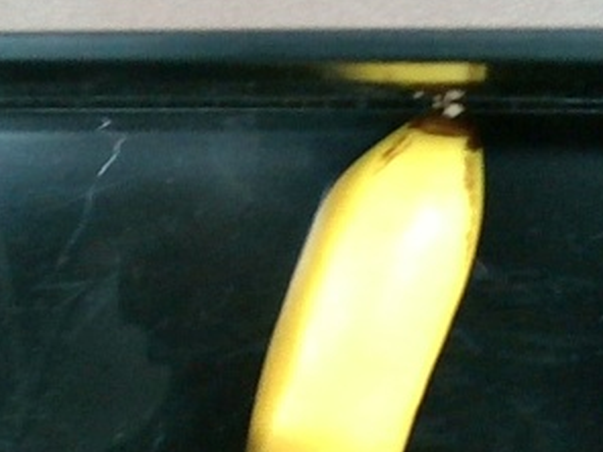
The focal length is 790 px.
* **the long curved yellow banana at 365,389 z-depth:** 166 millimetres
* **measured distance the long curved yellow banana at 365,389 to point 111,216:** 79 millimetres
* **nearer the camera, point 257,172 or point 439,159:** Point 439,159
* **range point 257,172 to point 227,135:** 12 millimetres
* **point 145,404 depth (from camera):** 206 millimetres
